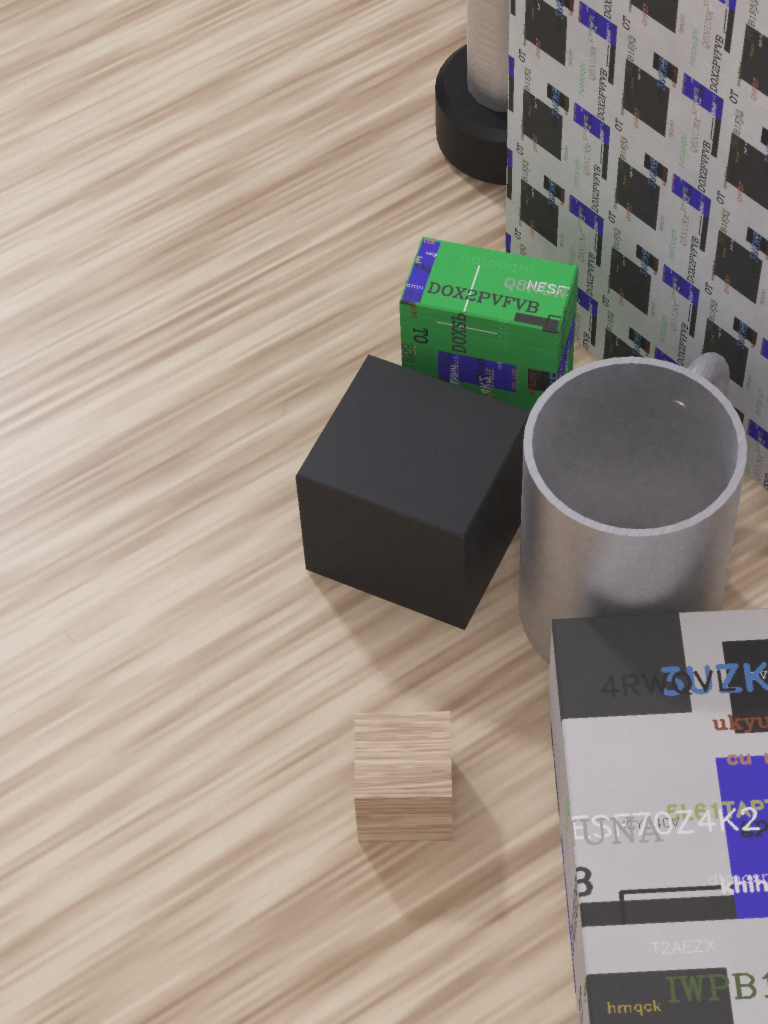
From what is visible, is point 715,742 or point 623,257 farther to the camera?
point 623,257

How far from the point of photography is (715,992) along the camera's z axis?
73.7cm

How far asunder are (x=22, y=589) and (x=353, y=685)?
0.461ft

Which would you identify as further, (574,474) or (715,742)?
(574,474)

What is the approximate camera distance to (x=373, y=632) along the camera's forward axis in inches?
34.97

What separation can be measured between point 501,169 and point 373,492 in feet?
0.732

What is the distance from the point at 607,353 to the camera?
95.2cm

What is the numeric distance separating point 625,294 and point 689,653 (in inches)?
6.79

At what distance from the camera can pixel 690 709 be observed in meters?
0.797

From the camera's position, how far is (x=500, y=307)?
865 mm

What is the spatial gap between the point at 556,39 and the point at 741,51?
0.100 metres

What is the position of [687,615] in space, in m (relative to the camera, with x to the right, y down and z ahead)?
(0.109, 0.037, 0.819)

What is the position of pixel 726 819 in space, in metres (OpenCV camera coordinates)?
(0.116, 0.105, 0.772)

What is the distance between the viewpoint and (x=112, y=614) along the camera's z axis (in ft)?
2.943

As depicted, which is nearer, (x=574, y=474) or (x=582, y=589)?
(x=582, y=589)

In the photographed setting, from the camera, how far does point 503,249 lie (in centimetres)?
99.8

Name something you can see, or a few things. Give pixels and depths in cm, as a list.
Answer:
- mug [629, 476]: 88.3 cm

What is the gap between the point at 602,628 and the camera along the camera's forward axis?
817mm
